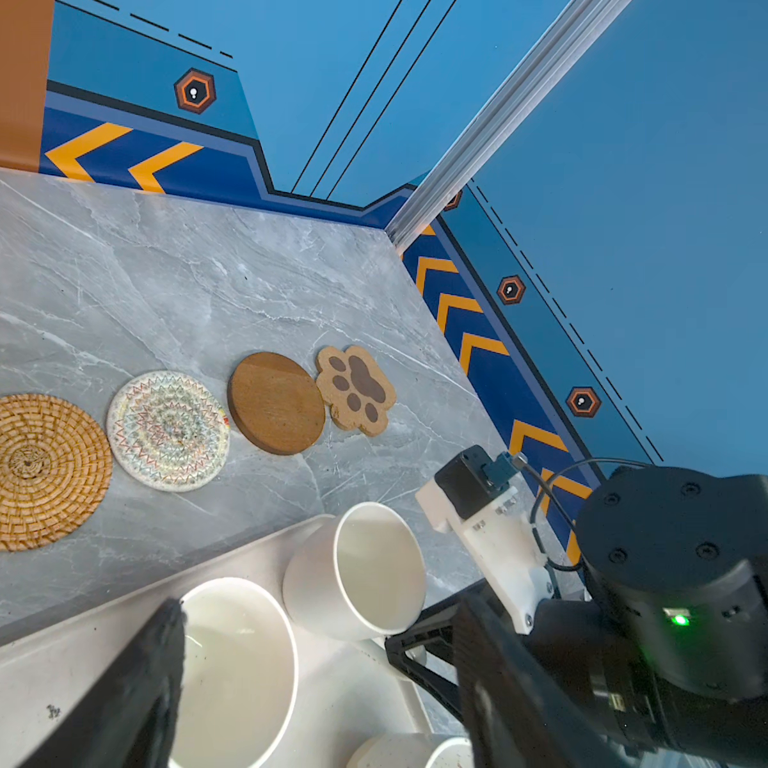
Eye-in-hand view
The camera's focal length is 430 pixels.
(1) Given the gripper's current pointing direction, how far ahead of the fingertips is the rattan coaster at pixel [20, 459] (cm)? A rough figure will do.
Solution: 19 cm
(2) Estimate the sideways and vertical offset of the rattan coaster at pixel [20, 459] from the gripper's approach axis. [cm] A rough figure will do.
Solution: 21 cm left, then 10 cm down
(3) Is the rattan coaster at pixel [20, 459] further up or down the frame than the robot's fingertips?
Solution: up
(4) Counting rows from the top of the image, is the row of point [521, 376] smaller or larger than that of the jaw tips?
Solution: smaller
